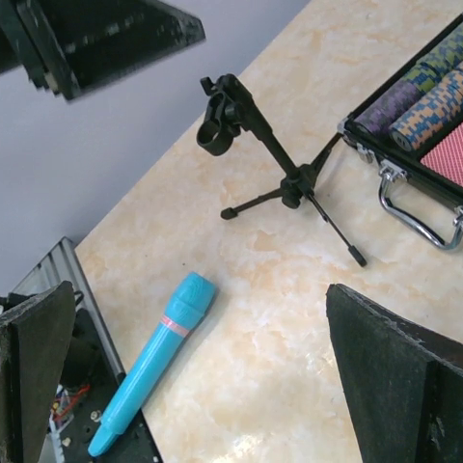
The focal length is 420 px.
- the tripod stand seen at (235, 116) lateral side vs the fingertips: Right
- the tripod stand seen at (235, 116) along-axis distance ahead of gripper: 23 cm
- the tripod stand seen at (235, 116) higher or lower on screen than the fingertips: Higher
